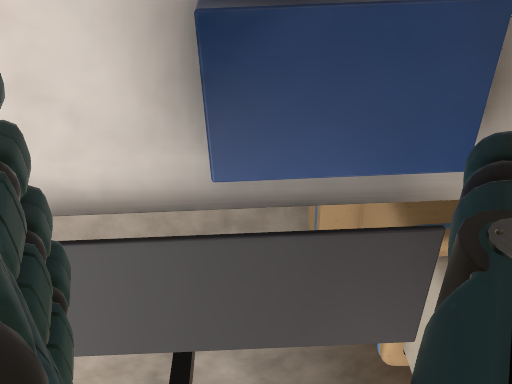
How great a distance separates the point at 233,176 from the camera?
242 millimetres

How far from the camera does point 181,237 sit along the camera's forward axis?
0.27 meters

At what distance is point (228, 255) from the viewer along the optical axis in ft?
0.91

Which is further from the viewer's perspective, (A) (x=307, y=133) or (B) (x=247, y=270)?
(B) (x=247, y=270)

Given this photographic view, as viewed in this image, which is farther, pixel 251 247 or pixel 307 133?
pixel 251 247

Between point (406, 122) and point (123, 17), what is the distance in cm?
15.0

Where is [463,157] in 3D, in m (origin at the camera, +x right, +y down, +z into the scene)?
(0.110, -0.018, 0.239)

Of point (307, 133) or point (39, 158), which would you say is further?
point (39, 158)

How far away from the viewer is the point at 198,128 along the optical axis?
0.846 ft

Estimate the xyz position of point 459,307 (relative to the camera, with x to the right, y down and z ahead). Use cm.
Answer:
(4.5, 2.6, 10.0)

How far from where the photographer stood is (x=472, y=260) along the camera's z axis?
109 mm

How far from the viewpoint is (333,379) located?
1.72 m

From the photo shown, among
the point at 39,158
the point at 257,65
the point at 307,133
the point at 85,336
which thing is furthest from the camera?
the point at 85,336

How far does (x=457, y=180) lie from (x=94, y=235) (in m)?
1.16

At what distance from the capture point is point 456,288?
11.7cm

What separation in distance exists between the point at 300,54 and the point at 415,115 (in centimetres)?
6.7

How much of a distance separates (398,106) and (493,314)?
145mm

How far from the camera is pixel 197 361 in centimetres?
162.6

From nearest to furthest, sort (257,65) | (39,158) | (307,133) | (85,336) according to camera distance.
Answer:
(257,65)
(307,133)
(39,158)
(85,336)

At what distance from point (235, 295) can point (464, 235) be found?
0.668 feet

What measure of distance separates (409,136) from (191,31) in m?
0.12

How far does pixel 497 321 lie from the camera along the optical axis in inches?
3.63

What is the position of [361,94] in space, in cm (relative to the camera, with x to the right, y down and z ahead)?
(5.1, -4.7, 21.7)
